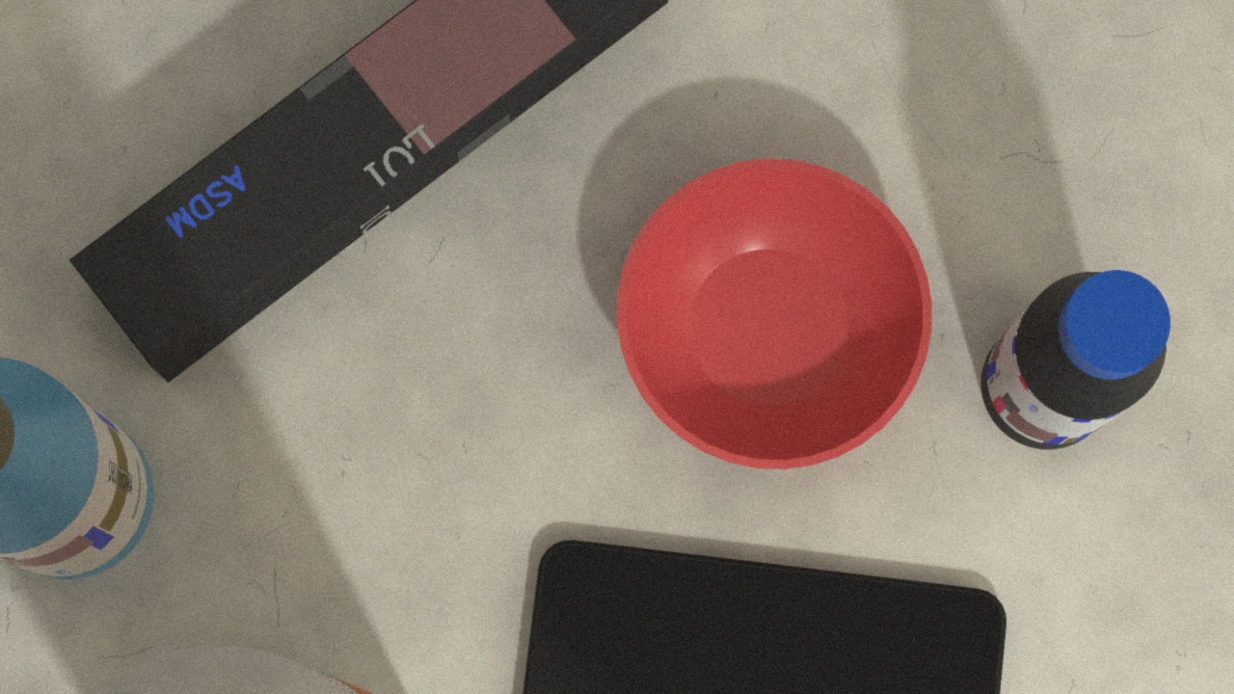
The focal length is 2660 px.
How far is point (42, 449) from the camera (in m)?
0.739
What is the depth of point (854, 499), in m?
0.876
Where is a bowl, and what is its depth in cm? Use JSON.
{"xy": [774, 313], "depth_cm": 88.2}
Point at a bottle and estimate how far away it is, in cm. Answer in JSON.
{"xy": [1076, 358], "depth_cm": 76.6}
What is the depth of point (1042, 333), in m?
0.787
